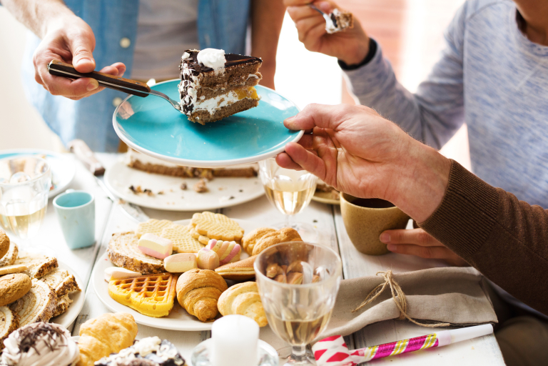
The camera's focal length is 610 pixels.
I'm curious how long the blue ceramic plate @ x=207, y=139 is. Measure in mm.
=> about 227 mm
How far is the cake server from me, looking through this camera? Measure in mm.
=> about 745 mm
Can u tell how long the white plate of cookies @ x=181, y=281 is
Measure in mm.
=> about 242 mm
